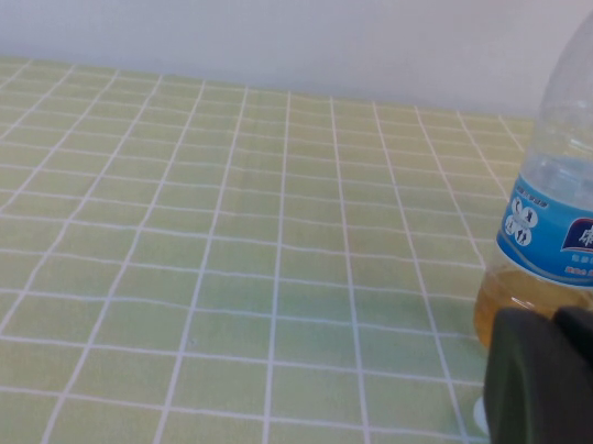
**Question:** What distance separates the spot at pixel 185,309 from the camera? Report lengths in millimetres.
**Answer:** around 377 millimetres

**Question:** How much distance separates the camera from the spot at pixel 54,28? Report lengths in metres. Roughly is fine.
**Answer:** around 0.70 metres

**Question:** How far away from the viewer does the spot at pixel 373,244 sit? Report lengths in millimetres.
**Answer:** around 464 millimetres

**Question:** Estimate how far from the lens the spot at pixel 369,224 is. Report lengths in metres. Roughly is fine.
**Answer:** around 0.49 metres

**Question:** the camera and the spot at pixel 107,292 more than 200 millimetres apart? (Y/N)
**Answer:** Y

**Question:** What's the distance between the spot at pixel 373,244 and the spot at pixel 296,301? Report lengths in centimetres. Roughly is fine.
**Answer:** around 9 centimetres

